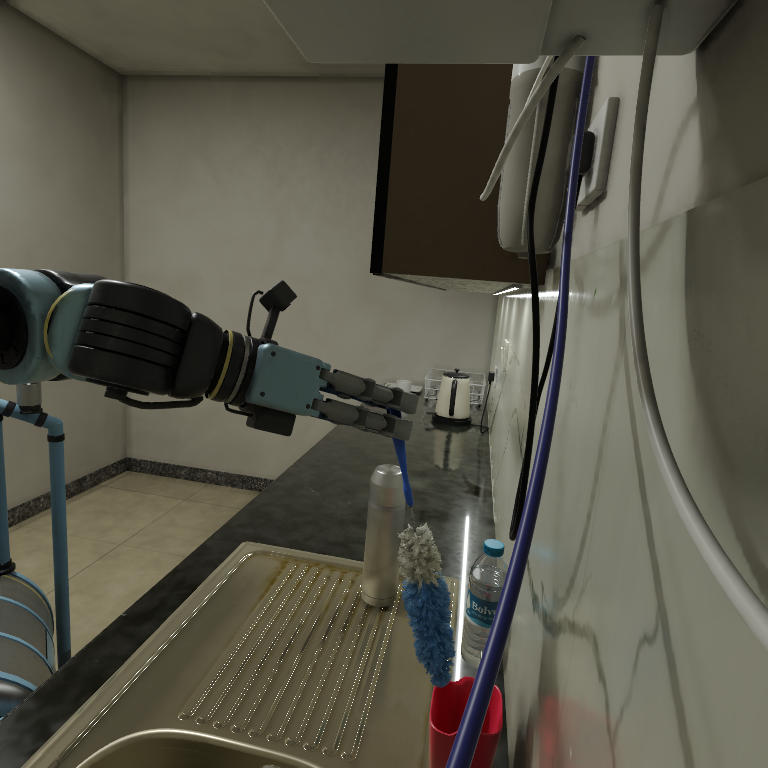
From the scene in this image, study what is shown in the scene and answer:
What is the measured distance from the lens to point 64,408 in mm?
2994

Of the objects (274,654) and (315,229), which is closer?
(274,654)

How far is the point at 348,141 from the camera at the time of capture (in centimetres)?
295.3

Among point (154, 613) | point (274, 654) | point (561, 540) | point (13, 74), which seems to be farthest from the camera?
point (13, 74)

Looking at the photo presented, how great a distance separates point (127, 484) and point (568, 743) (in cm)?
355.7

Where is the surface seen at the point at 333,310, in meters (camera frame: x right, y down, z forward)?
(-0.314, -0.458, 3.137)

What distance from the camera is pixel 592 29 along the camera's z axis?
0.896 ft

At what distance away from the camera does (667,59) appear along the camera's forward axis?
346 millimetres

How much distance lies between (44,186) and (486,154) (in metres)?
2.82

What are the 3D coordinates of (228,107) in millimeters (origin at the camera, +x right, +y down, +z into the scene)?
(-942, -1675, 3052)

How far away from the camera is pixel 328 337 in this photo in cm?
317.1

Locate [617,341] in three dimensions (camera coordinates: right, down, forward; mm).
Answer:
(167, -30, 359)

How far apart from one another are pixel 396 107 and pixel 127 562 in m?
2.48

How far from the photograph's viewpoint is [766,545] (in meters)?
0.16

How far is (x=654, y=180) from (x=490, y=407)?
203.2cm

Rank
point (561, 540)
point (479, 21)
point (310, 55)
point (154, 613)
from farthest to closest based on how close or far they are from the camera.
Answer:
point (154, 613) → point (561, 540) → point (310, 55) → point (479, 21)

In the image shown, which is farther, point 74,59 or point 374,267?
point 74,59

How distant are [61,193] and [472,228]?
288.6cm

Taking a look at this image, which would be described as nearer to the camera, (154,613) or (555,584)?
(555,584)

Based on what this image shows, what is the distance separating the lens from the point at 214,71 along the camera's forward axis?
297.7cm

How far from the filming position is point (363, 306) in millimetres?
3097

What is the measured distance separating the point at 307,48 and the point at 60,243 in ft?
10.28

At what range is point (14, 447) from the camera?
2.69m
